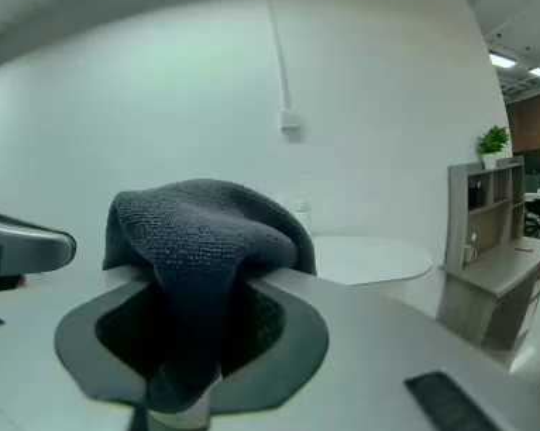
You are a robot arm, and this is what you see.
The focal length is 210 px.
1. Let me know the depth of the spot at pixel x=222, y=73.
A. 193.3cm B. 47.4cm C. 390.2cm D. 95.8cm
D
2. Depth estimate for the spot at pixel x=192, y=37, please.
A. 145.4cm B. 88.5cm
B
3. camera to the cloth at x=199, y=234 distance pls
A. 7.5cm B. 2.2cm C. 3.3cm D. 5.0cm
A
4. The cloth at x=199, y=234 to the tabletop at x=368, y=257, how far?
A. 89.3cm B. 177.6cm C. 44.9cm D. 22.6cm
A
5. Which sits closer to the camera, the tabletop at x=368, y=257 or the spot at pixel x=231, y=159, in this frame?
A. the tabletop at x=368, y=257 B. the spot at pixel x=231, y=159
A
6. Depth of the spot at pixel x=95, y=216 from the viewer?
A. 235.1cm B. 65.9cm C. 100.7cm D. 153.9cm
C
